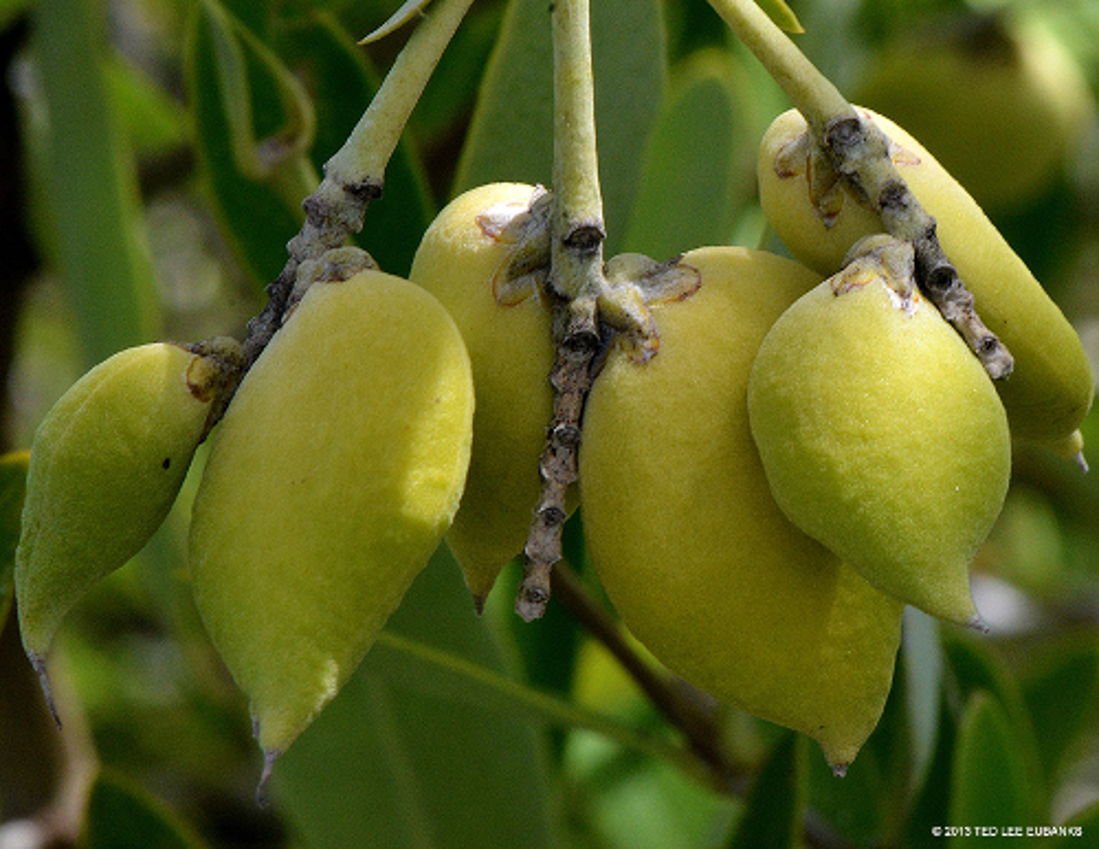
1. Need depth of the ripe fruit near x=726, y=522 from the camera. Give it in cm. A rough figure will do.
Around 11 cm.
2. How long is the ripe fruit near x=726, y=522 in reality? Give it in cm. A rough figure will do.
Around 3 cm.
3. distance camera the twig near x=559, y=447
Give it in cm. A rough figure will do.
Around 12 cm.
